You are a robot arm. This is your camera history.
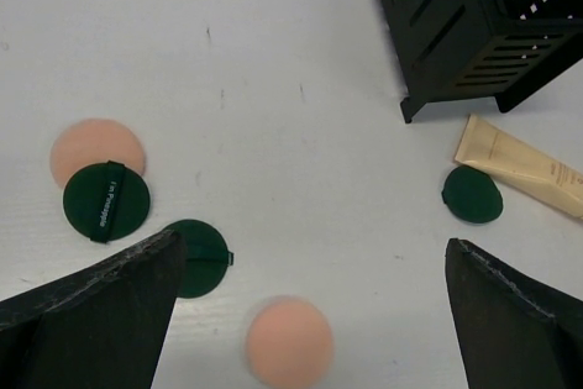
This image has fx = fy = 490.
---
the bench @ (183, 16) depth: 39 cm
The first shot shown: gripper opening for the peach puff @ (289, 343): 6 cm
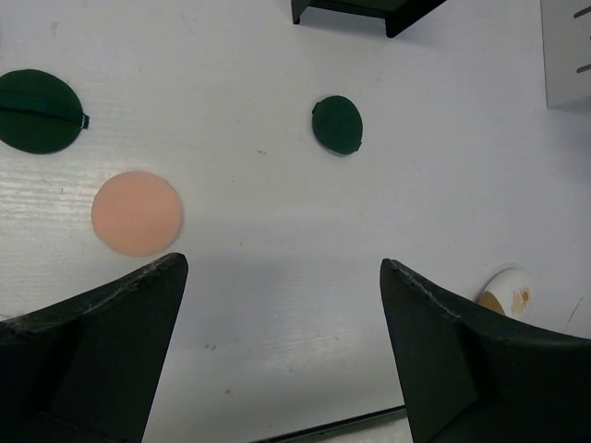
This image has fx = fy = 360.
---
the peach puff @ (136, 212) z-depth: 26 cm
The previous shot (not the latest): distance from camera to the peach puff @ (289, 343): 33 cm
